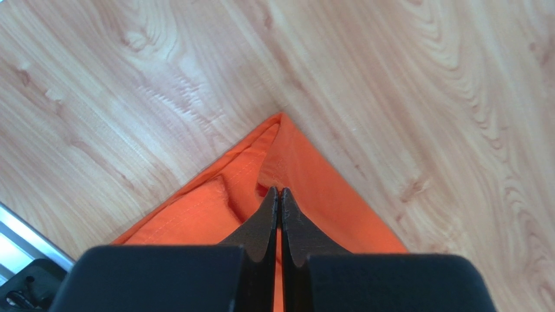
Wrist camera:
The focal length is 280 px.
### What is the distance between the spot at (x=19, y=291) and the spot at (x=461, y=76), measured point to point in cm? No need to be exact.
43 cm.

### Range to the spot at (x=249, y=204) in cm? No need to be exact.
25 cm.

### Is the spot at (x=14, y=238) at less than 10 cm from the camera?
No.

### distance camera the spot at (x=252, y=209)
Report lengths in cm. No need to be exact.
25 cm.

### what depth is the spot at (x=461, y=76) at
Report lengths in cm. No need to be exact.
26 cm.

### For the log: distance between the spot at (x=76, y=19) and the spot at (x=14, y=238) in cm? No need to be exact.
19 cm.

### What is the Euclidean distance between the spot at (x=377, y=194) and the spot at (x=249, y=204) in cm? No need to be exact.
13 cm.

